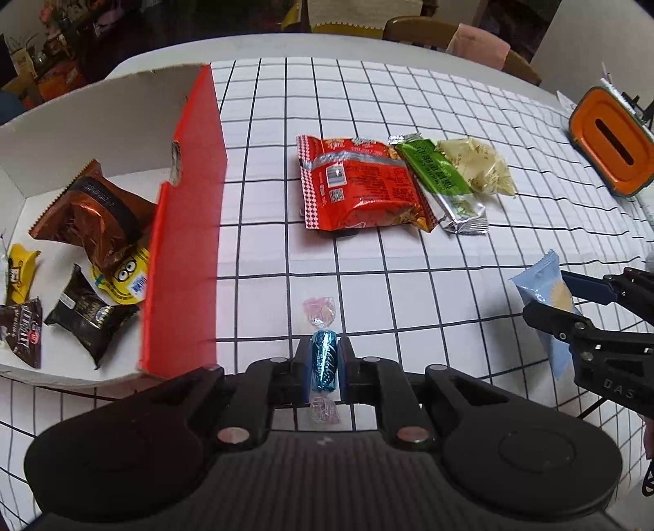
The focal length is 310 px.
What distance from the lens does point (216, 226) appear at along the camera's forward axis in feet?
0.75

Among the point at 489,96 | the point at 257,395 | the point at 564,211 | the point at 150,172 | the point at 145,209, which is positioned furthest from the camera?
the point at 489,96

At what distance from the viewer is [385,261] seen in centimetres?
24.2

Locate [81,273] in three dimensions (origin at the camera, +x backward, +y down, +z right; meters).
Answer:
(-0.189, 0.000, -0.193)

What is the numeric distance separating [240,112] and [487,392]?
1.137 feet

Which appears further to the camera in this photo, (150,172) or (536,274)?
(150,172)

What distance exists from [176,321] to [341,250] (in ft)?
0.47

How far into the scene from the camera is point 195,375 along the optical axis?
9.2cm

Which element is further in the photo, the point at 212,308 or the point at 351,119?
the point at 351,119

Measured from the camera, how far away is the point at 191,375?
0.09m

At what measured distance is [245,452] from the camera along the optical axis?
0.05 metres

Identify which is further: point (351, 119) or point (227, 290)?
point (351, 119)

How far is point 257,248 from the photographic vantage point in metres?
0.23

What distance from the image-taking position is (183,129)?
5.52 inches

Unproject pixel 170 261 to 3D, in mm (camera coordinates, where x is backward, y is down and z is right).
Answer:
(-126, -5, -68)

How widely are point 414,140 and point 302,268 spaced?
0.18 m

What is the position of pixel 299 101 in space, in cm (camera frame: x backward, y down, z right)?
(-32.3, -20.4, -2.8)

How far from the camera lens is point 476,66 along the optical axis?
460mm

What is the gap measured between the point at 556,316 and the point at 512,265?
0.11m

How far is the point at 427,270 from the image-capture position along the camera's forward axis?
0.24 metres

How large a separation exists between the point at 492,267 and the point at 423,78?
0.33 meters

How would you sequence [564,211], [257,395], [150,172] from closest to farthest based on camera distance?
[257,395] < [150,172] < [564,211]

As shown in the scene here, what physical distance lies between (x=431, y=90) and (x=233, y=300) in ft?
1.31
